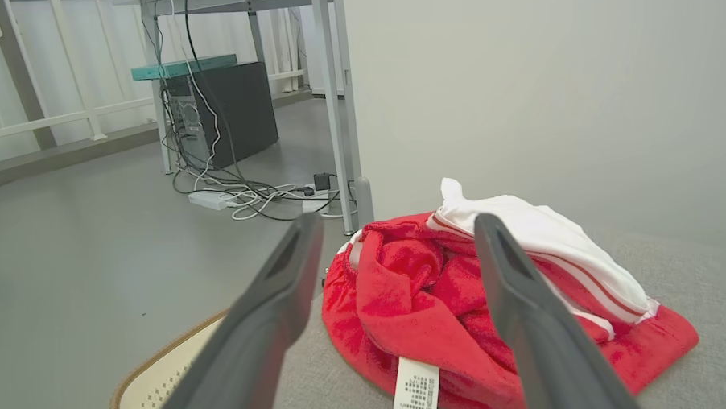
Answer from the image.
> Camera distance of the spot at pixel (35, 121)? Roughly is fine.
The spot at pixel (35, 121) sits about 221 centimetres away.
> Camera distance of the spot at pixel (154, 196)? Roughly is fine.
The spot at pixel (154, 196) sits about 183 centimetres away.
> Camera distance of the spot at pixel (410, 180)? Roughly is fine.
The spot at pixel (410, 180) sits about 92 centimetres away.
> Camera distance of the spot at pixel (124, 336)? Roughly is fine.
The spot at pixel (124, 336) sits about 102 centimetres away.
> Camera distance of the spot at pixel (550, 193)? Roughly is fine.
The spot at pixel (550, 193) sits about 73 centimetres away.
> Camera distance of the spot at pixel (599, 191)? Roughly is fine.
The spot at pixel (599, 191) sits about 67 centimetres away.
